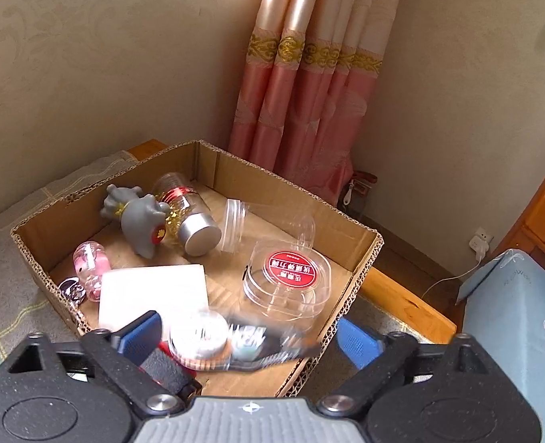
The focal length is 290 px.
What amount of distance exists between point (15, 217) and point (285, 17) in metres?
0.56

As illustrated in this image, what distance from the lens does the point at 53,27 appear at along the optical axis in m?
0.24

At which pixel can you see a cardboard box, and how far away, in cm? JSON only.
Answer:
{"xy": [288, 197], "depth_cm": 32.9}

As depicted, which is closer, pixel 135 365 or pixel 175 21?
pixel 135 365

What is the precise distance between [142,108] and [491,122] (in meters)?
1.12

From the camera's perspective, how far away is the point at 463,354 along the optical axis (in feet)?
0.24

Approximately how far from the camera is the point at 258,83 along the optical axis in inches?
22.09

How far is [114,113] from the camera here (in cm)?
40.6

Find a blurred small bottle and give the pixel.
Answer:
(217, 341)

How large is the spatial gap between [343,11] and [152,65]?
1.366 feet

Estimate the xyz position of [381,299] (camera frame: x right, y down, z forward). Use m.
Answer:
(0.130, 0.088, 0.326)

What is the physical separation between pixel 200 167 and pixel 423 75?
98.8cm

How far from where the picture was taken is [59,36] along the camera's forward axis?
9.95 inches

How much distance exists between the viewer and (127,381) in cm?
5.7

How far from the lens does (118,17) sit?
310mm

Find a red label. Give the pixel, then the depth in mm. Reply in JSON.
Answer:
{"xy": [287, 277], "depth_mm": 241}

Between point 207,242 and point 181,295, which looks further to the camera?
point 207,242

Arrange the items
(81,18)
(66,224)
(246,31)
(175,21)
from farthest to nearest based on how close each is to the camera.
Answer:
1. (246,31)
2. (175,21)
3. (81,18)
4. (66,224)

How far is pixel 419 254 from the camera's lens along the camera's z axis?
1234 mm

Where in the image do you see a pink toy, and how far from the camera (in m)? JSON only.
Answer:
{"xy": [92, 266], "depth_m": 0.221}

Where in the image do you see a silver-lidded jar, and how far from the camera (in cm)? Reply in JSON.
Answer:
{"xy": [189, 220], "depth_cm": 26.9}

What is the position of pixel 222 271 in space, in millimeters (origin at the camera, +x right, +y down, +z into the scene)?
(-49, 49, 285)
